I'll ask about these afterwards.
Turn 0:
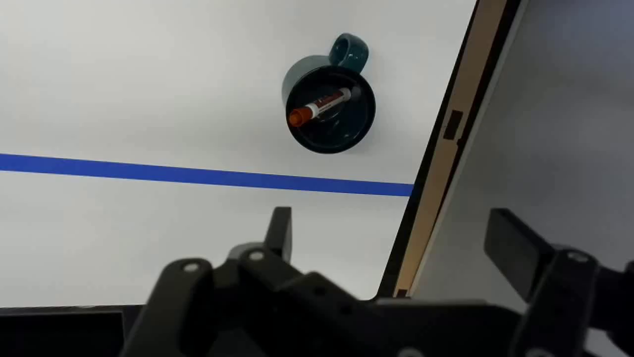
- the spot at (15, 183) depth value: 46.9 cm
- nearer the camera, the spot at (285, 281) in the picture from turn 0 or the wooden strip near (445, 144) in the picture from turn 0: The spot at (285, 281) in the picture from turn 0
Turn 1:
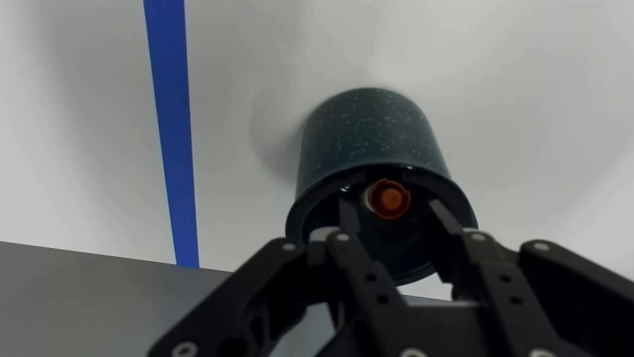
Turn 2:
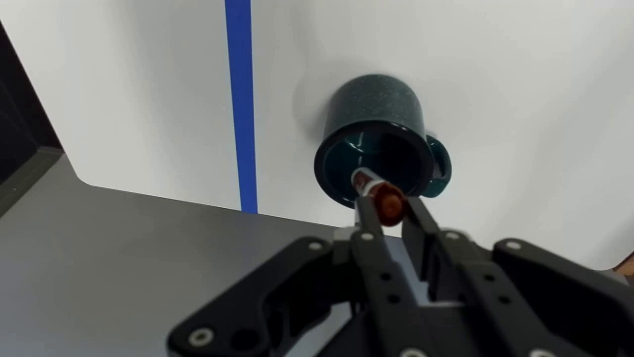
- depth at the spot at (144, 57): 36.7 cm
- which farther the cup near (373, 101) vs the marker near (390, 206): The cup
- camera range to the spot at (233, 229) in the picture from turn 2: 118.7 cm
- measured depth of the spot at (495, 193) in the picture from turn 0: 127.1 cm
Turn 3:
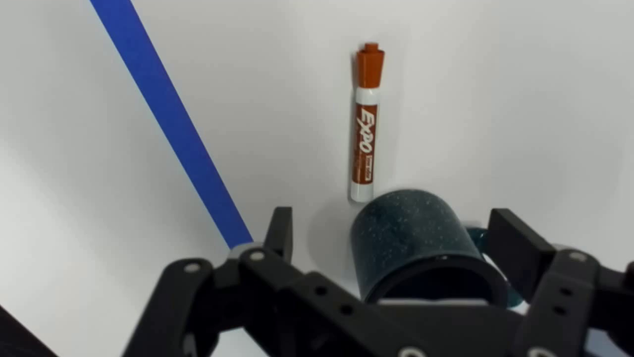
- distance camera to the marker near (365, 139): 26.7 cm
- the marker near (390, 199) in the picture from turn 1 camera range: 16.0 cm
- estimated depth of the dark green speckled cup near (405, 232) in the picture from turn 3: 25.2 cm
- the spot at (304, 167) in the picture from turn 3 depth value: 28.5 cm
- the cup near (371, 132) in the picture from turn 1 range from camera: 19.5 cm
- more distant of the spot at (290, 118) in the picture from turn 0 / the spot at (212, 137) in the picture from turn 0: The spot at (212, 137) in the picture from turn 0
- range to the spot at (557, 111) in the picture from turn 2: 34.6 cm
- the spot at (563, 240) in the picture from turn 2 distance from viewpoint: 45.8 cm
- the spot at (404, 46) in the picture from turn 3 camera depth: 24.2 cm
